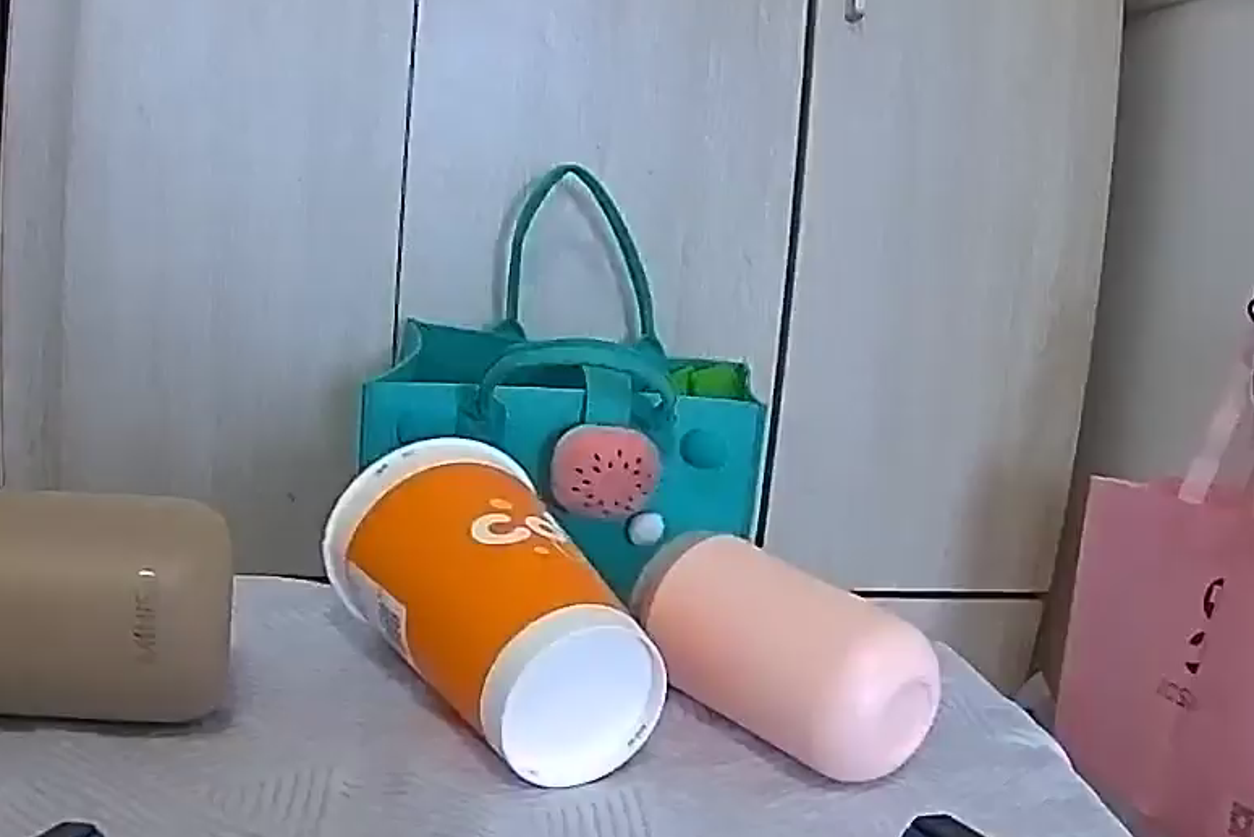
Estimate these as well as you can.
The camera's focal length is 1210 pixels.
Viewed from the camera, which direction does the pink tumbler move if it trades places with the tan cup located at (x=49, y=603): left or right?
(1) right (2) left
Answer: (2)
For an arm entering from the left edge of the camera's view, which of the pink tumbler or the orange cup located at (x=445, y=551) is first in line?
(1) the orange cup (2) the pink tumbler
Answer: (1)
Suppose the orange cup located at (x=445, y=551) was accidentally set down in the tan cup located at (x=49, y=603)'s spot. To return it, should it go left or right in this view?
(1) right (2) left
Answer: (1)
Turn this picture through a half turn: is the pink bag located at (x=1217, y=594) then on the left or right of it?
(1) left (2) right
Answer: (1)
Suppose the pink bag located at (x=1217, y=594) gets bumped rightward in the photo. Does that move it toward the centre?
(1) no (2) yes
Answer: (1)
